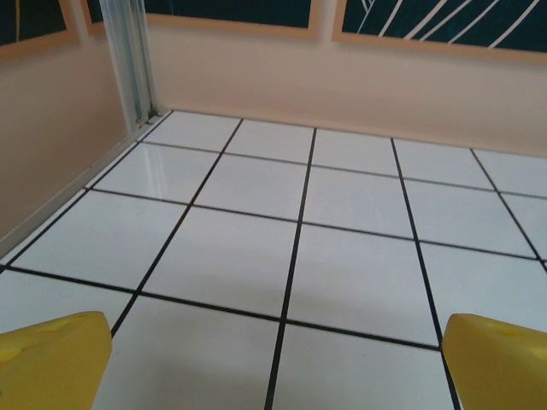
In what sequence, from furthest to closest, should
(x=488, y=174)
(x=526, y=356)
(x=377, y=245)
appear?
(x=488, y=174) > (x=377, y=245) > (x=526, y=356)

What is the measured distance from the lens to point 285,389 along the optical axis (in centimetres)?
18.2

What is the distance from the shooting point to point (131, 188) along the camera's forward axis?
321 mm

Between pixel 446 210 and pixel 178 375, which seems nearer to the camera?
pixel 178 375

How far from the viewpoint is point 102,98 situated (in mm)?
427

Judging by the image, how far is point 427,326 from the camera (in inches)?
8.61

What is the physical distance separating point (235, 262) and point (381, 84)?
32.4 cm

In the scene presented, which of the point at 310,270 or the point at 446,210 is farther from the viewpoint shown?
the point at 446,210

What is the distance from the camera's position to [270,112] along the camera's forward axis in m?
0.49

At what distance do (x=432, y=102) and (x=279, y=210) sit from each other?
0.28 m

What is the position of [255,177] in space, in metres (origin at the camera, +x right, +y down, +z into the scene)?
(-0.016, -0.031, 0.348)

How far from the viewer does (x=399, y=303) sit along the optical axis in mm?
232

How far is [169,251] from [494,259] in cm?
25.9

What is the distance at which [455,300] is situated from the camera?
0.778 ft

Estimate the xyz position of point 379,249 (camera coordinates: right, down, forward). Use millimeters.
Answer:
(87, 35, 273)

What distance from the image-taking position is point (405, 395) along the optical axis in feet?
0.60

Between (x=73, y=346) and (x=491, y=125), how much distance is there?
0.52 metres

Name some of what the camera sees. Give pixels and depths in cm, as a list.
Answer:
- back wall [342,77]: 44.4 cm
